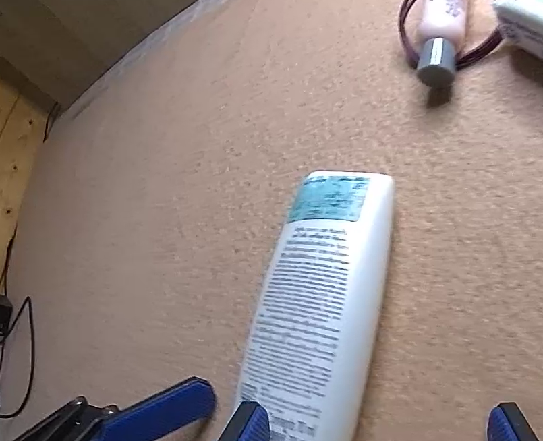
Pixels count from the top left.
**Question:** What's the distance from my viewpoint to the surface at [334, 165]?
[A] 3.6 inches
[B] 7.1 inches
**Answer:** [B]

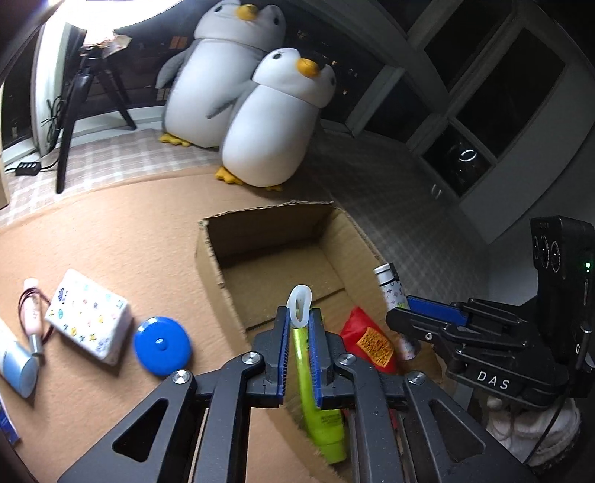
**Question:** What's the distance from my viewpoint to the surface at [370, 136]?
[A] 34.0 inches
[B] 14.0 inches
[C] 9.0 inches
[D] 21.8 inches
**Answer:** [A]

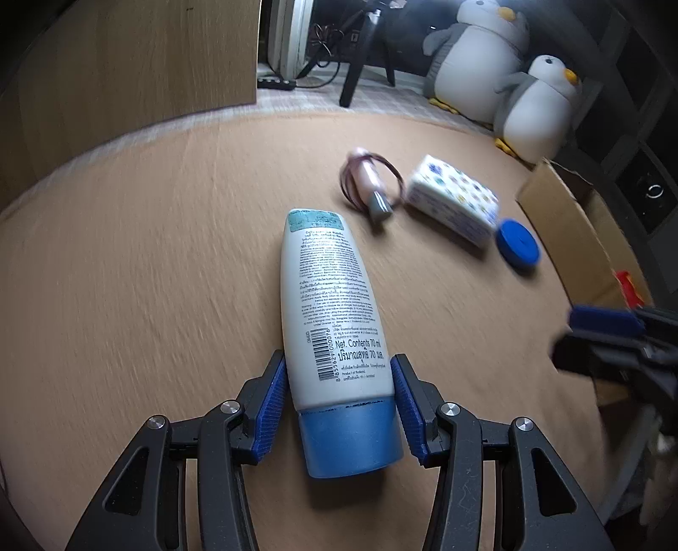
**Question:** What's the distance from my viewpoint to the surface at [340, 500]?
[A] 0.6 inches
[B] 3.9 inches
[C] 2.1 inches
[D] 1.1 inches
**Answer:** [B]

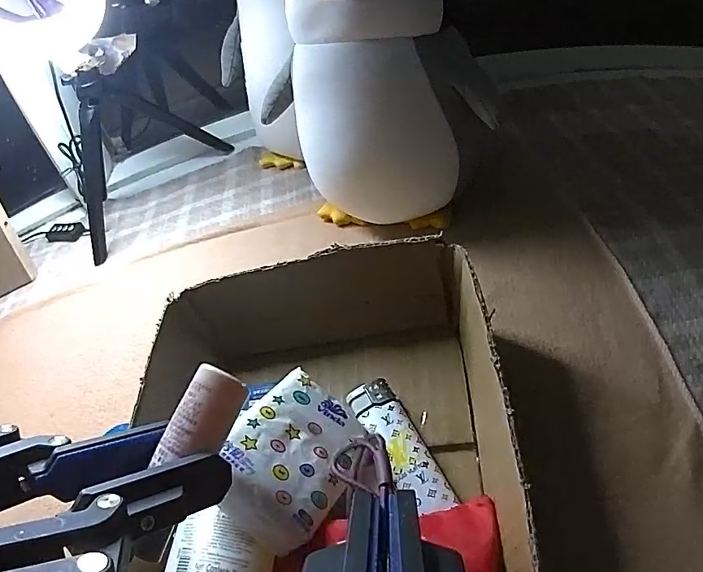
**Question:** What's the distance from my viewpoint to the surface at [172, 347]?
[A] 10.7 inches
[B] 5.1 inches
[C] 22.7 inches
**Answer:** [A]

